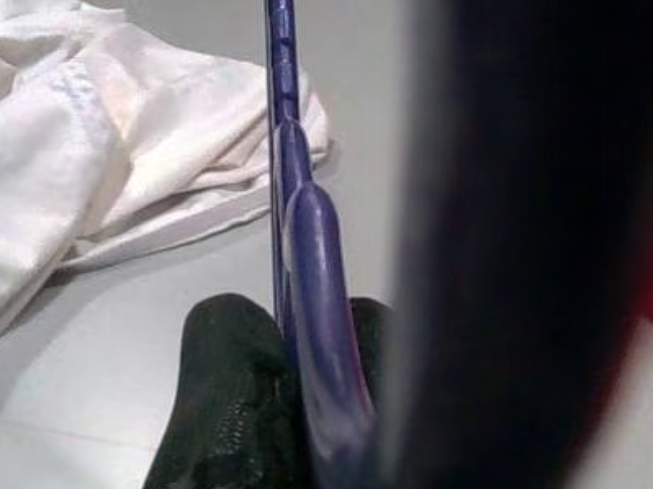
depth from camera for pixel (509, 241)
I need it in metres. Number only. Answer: 0.065
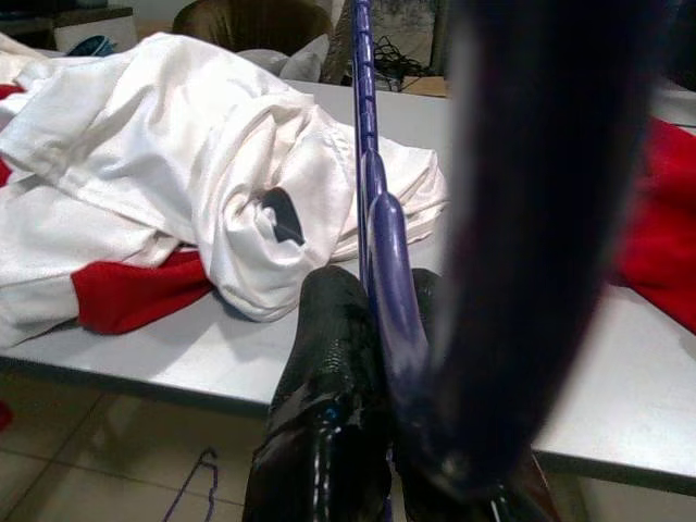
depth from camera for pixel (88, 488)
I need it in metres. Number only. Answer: 0.858
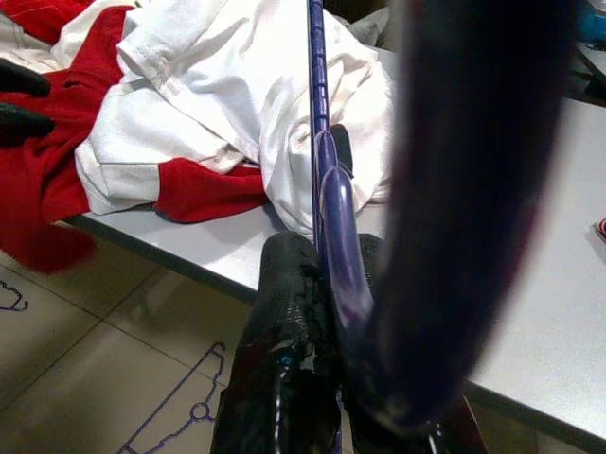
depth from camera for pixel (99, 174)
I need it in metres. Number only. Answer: 0.238
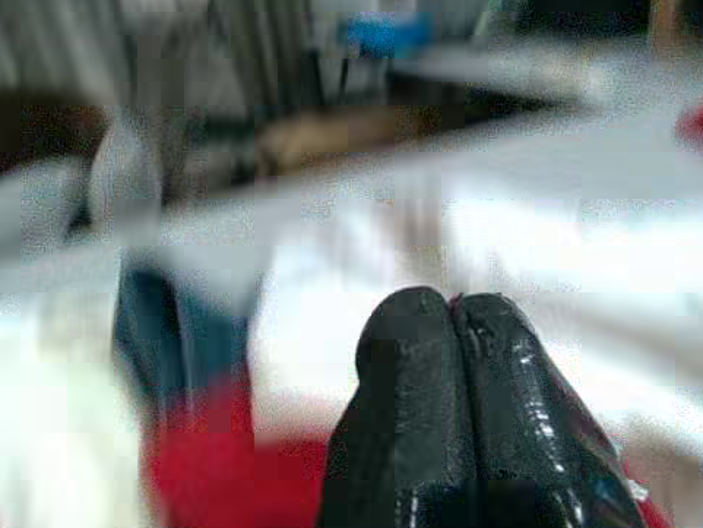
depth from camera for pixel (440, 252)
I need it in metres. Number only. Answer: 0.265
